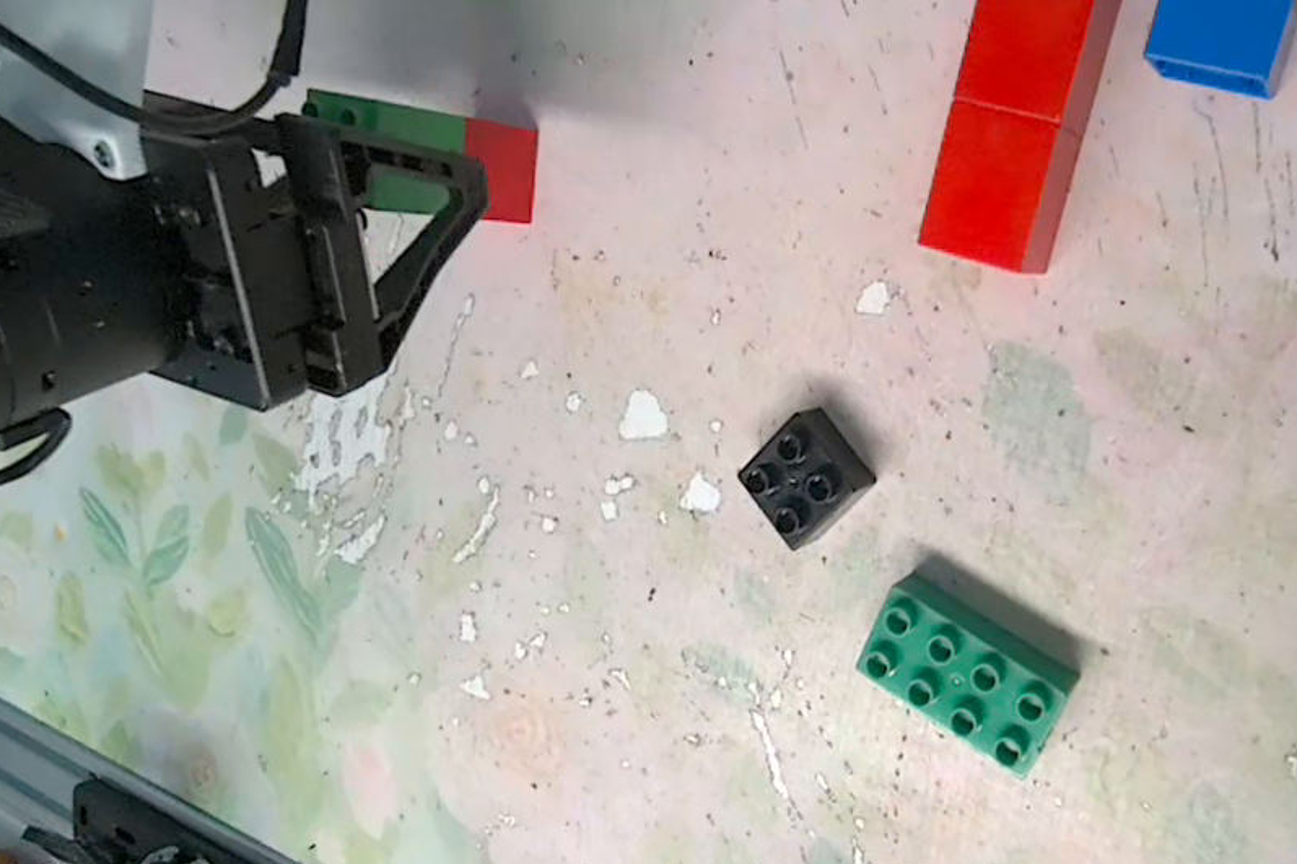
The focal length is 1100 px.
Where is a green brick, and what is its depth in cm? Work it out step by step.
Position in the image: (943, 654)
Opposite edges: (875, 620), (1053, 728)
Size in pixels = √((1053 − 875)² + (728 − 620)²) = 208 px
Real size ≈ 6.3 cm
Distance from the camera = focal length × real size ÷ size in pixels = 1100 × 6.3 ÷ 208 = 33.3 cm
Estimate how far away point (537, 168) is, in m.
0.415
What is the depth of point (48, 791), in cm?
61.9
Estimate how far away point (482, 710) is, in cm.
46.8
